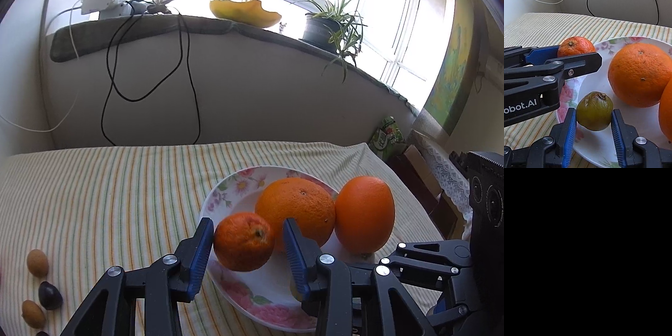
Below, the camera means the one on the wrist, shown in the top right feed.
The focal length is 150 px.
distance camera the green-brown fruit at (594, 111)
Answer: 107 millimetres
width of the green-brown fruit at (594, 111)?
Answer: 29 millimetres
